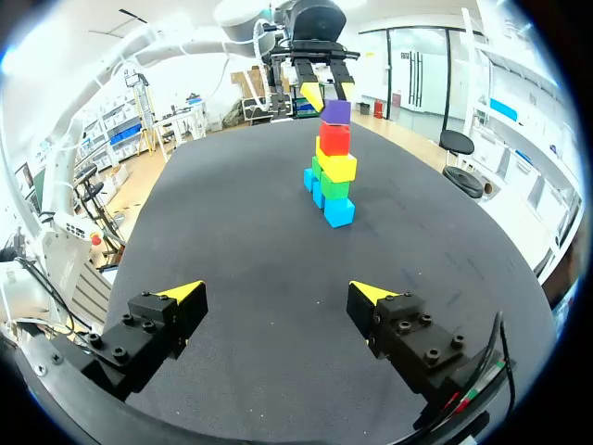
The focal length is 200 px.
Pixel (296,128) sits 61.7 cm from the camera.
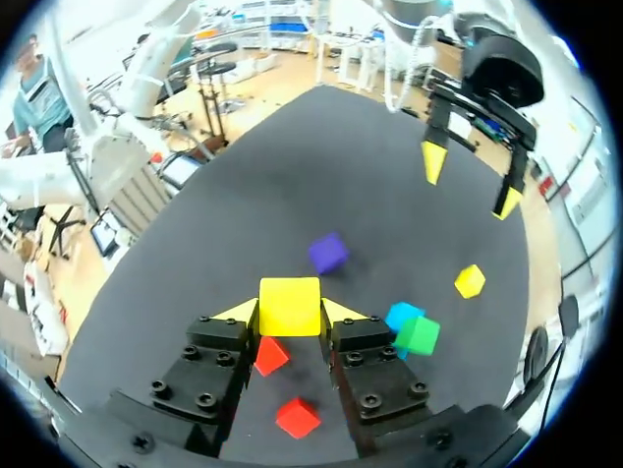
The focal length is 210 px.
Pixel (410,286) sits 23.2 cm from the camera.
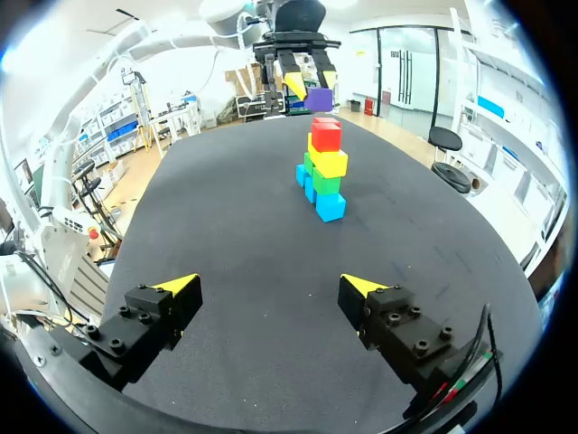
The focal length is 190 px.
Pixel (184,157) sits 48.8 cm from the camera.
